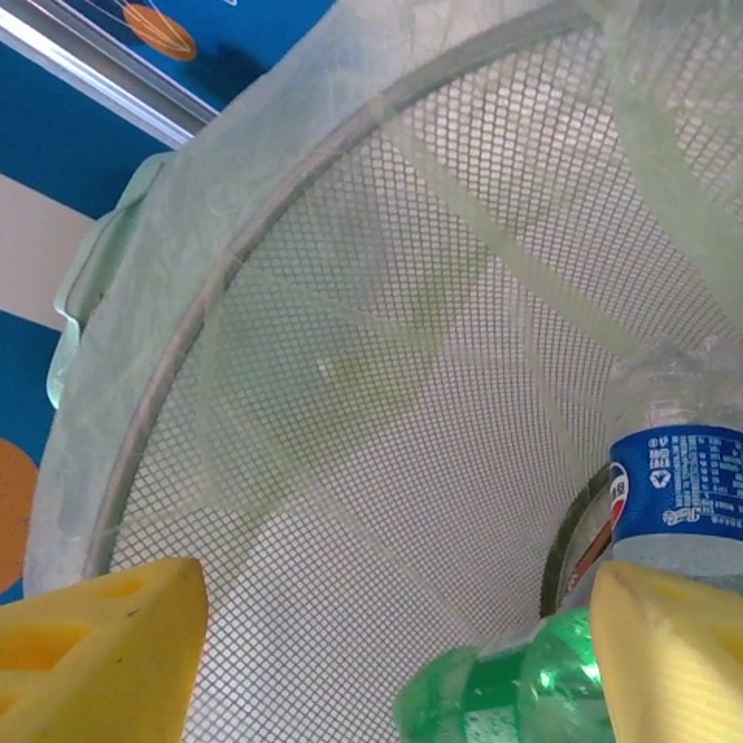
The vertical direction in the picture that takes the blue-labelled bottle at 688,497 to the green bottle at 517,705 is down.
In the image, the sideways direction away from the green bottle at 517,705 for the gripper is left.
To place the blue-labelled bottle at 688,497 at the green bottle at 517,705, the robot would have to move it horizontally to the left in the image.
